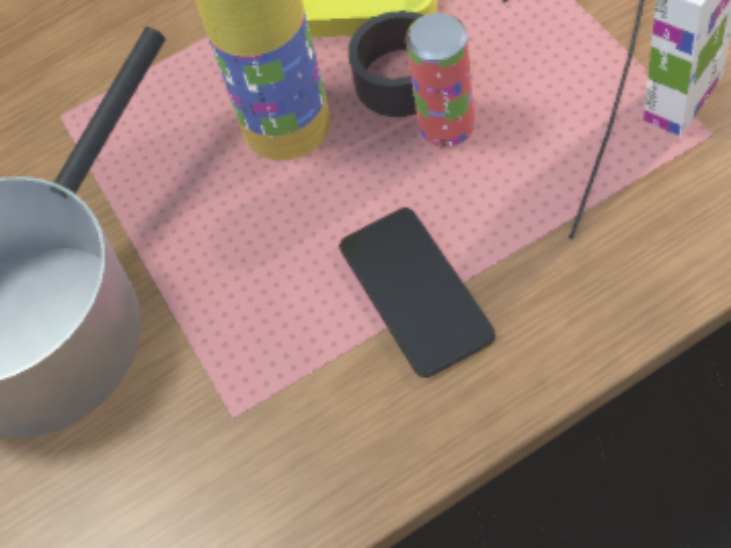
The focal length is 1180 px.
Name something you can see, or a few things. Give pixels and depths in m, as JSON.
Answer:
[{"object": "pot", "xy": [17, 290], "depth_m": 1.094}, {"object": "phone", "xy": [417, 292], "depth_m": 1.034}, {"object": "bottle", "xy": [255, 21], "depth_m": 0.965}]

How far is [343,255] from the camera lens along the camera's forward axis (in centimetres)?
106.4

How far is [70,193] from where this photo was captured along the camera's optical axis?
100.3cm

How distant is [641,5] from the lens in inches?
45.95

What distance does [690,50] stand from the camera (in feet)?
3.240

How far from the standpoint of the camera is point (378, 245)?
1.063 meters

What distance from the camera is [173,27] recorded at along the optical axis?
4.073ft

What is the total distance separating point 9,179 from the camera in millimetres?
1020

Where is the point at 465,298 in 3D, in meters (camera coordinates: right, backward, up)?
(0.085, -1.025, -0.021)

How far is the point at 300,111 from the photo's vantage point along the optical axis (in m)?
1.081
